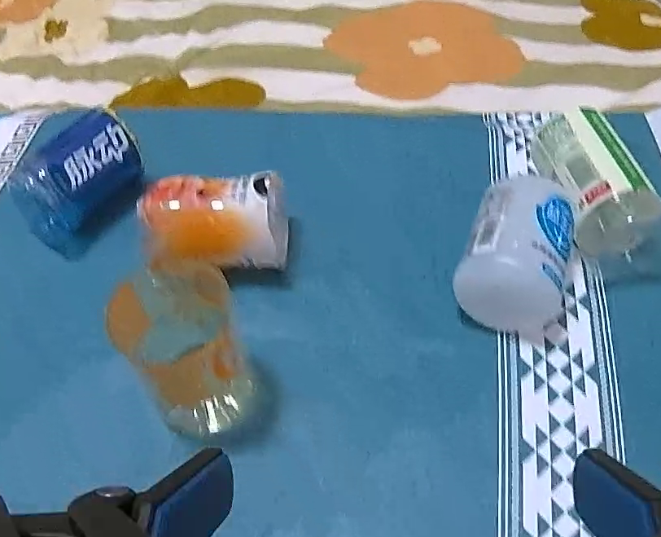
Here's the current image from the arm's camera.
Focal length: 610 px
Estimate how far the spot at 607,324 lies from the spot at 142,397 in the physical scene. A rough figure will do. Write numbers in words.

Eleven inches

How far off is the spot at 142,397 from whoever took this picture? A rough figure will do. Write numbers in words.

Thirteen inches

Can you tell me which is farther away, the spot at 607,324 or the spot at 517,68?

The spot at 517,68

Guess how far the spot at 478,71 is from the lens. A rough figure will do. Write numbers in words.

Thirty-two inches

